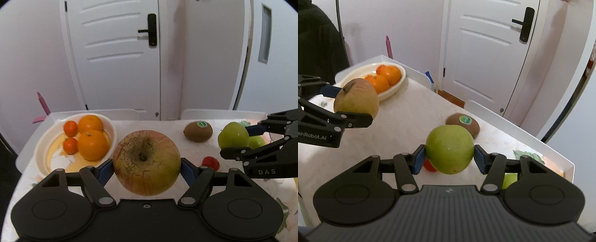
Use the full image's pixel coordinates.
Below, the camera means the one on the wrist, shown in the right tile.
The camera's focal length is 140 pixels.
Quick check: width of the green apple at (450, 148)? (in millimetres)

My estimate is 45 mm.

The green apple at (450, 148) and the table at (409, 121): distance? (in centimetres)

17.6 cm

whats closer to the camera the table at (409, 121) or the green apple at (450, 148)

Looks like the green apple.

